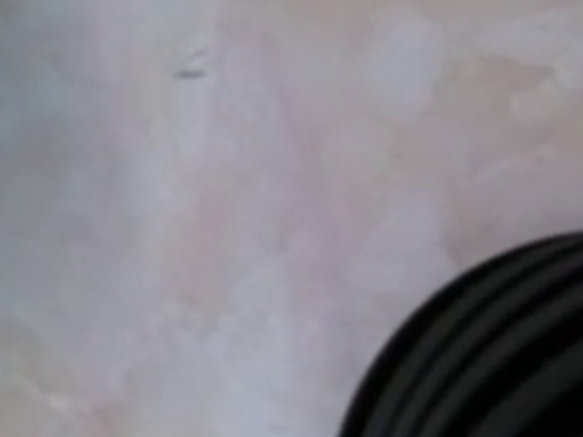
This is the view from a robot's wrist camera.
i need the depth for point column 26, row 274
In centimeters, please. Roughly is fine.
18 cm.
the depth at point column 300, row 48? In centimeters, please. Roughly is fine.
19 cm.
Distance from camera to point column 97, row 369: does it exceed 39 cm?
No.
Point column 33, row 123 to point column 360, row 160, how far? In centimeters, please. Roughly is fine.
6 cm.
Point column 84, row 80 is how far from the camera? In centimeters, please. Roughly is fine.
19 cm.
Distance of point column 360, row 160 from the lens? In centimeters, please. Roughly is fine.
19 cm.
